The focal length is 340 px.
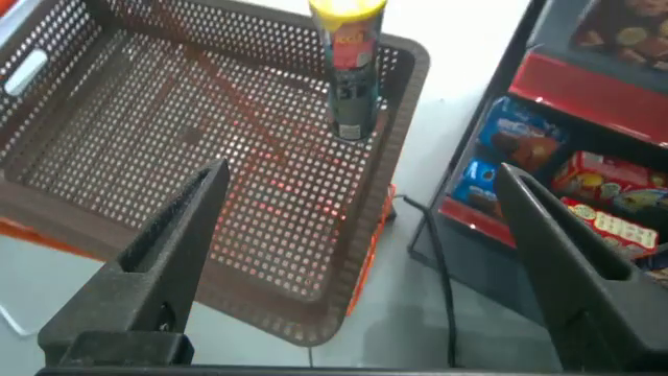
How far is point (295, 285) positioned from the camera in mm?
382

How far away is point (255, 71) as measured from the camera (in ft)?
1.62

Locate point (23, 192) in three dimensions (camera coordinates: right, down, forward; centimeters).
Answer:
(-38.3, 0.3, 42.2)

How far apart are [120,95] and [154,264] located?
51.1 centimetres

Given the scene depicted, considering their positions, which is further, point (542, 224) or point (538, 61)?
point (538, 61)

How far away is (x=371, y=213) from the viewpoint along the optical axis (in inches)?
13.32

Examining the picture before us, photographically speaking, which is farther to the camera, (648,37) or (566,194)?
(566,194)

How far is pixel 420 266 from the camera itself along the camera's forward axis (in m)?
1.05

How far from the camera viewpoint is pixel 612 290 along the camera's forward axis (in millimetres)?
74

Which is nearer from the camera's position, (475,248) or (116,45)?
(116,45)

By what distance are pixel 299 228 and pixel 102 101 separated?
344 millimetres

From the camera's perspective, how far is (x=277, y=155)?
44.3 cm

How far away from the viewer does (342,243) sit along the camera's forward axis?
1.296 feet

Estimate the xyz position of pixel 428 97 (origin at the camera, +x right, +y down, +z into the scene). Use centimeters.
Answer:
(35.7, -35.0, 130.1)

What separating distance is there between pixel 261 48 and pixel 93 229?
0.31 metres

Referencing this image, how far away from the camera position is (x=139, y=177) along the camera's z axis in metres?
0.44

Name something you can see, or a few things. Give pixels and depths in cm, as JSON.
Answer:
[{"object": "basket", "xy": [188, 157], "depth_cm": 44.9}]
